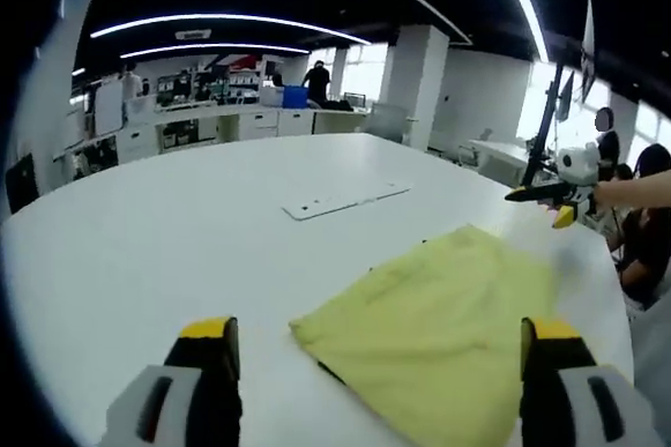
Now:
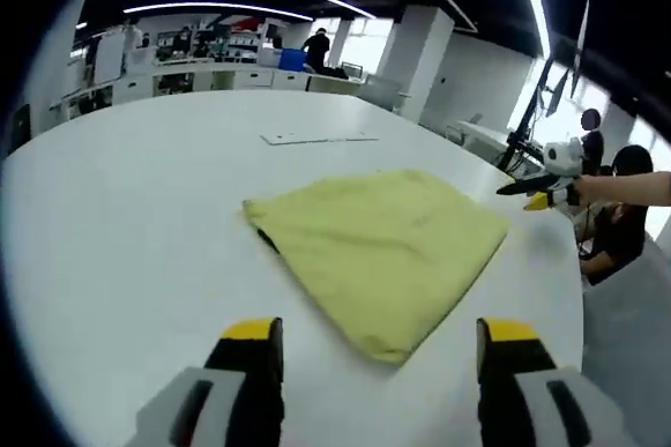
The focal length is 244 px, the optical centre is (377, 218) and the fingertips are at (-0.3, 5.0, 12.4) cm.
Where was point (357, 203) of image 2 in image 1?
[417, 298]
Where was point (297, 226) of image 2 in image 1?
[360, 351]
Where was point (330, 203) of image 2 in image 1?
[386, 306]
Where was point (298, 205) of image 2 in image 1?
[351, 316]
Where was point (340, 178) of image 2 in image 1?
[387, 264]
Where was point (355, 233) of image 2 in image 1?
[425, 344]
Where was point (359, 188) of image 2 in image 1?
[411, 275]
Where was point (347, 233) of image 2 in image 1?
[417, 346]
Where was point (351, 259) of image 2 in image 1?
[429, 379]
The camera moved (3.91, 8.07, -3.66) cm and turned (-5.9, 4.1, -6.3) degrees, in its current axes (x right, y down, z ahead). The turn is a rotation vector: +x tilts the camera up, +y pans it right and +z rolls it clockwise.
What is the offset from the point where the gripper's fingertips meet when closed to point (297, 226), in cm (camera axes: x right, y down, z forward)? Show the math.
In image 1: (360, 351)
Lens distortion: too large to triangulate
Depth by eye ≈ 22.7 cm
Right of the camera ≈ -7.8 cm
Down from the camera ≈ 0.8 cm
Offset = (right, down, depth) − fingertips = (-7.8, 0.8, 22.7) − (-0.3, 5.0, 12.4) = (-7.5, -4.2, 10.3) cm
Between the fingers? no
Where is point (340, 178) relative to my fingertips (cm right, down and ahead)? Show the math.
In image 1: (387, 264)
Lens distortion: small
Corrected for the turn = (387, 264) rotated by (5.9, -4.1, 6.3) degrees = (366, 238)
Disparity in y = 238 − 178 = 60 px
Pixels from centre = 238 − 218 = 20 px
Depth = (focal length × move down − pixels from centre × move ahead) / disparity = (244 × 8.07 − 20 × (-3.66)) / 60 = (1969.08 − (-73.2)) / 60 = 2042.28 / 60 = 34.0 cm
Right of the camera = (x − centre x) × depth / focal length = (340 − 377) × 34.0 / 244 = -5.2 cm
Down from the camera = (y − centre y) × depth / focal length = (178 − 218) × 34.0 / 244 = -5.6 cm
Offset = (right, down, depth) − fingertips = (-5.2, -5.6, 34.0) − (-0.3, 5.0, 12.4) = (-4.9, -10.6, 21.6) cm
Between the fingers? no
